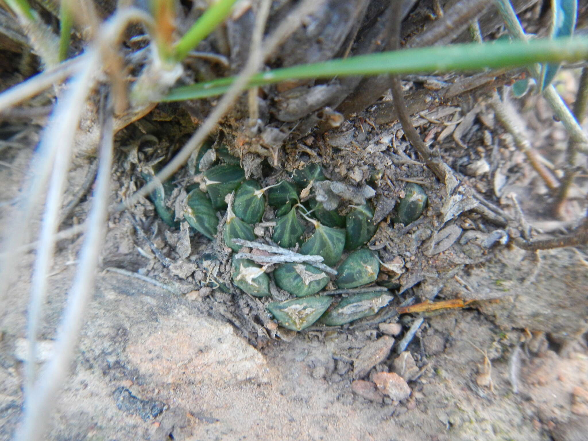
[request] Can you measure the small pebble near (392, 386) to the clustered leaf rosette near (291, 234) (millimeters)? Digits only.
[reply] 38
